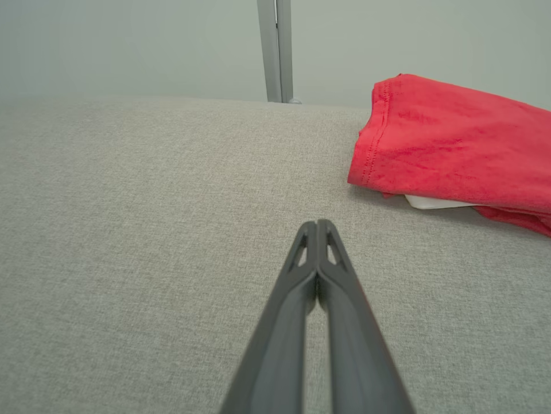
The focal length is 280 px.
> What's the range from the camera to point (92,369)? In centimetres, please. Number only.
17.5
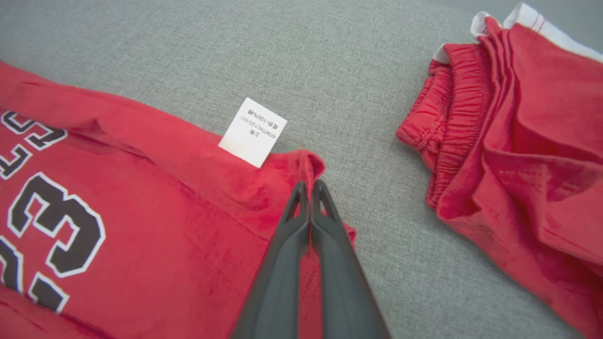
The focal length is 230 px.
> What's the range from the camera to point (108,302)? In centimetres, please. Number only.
12.2
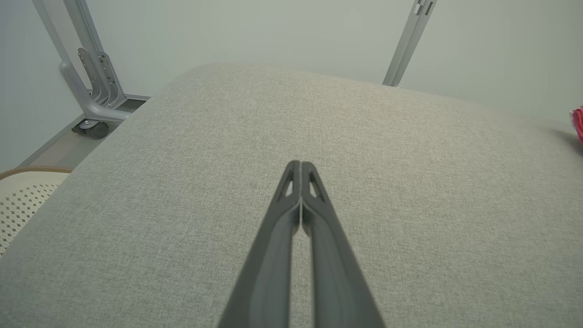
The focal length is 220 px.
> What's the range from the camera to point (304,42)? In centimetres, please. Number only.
67.7
